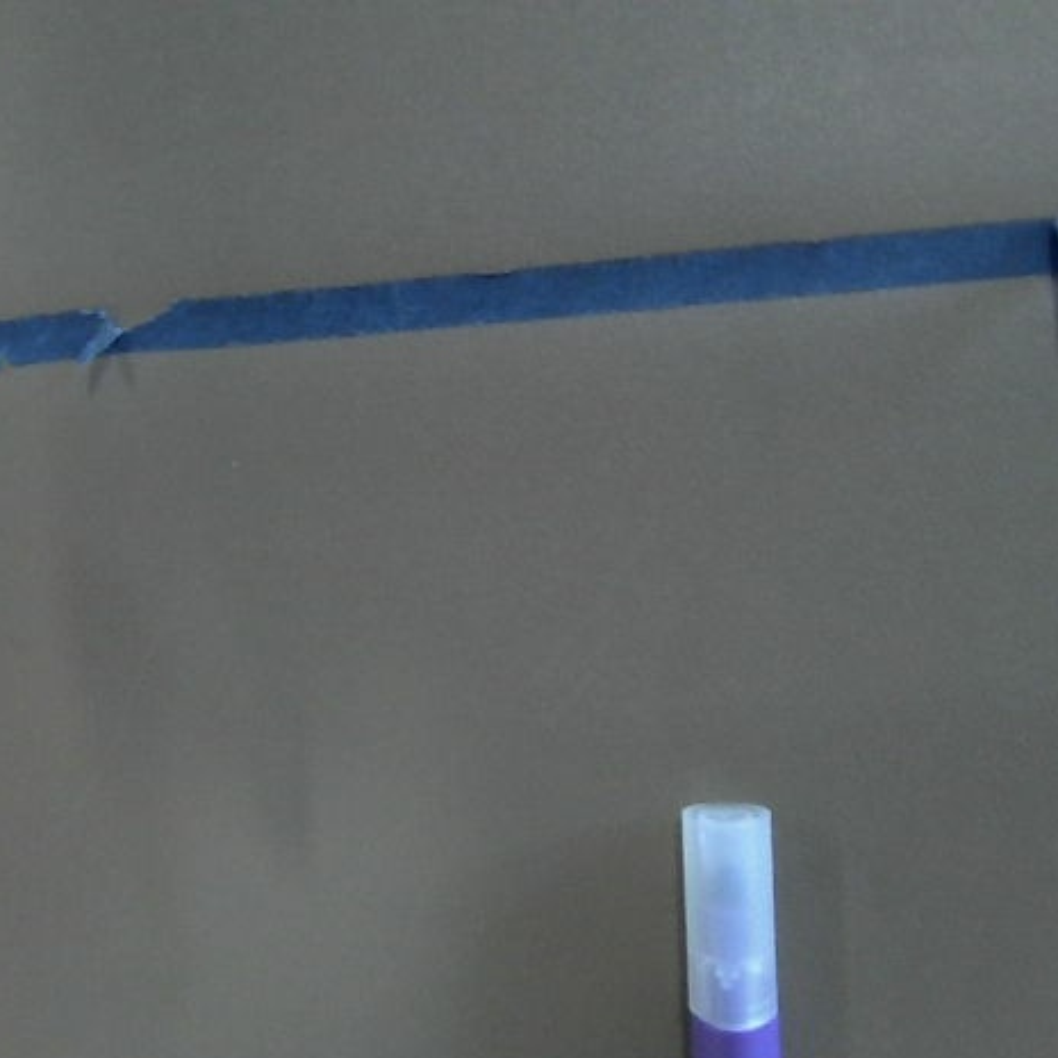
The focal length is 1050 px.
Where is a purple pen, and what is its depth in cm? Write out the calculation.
Location: (722, 836)
Edges: (688, 949), (774, 946)
Size in the image = √((774 − 688)² + (949 − 946)²) = 86 px
Physical size ≈ 1.5 cm
Distance from the camera = focal length × physical size ÷ size in the image = 1050 × 1.5 ÷ 86 = 18.3 cm
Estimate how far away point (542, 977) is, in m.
0.199
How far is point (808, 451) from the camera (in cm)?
19.2
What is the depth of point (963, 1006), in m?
0.188
